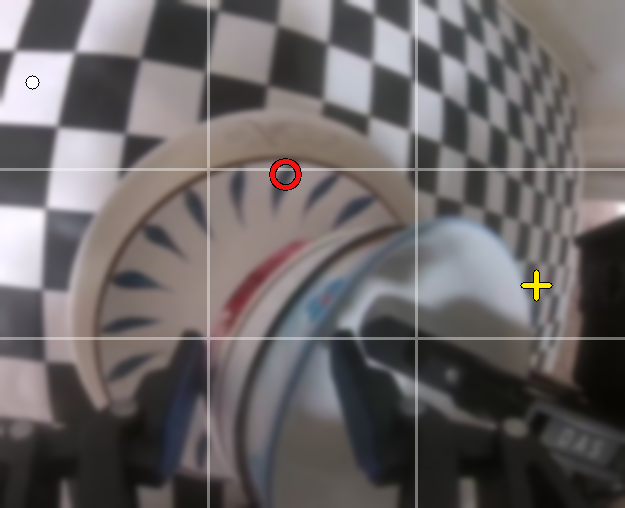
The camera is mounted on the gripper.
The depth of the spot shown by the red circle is sixteen centimetres.
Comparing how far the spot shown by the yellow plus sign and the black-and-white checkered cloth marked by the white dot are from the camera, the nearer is the black-and-white checkered cloth marked by the white dot.
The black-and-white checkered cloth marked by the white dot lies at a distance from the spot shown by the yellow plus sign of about fifty-two centimetres.
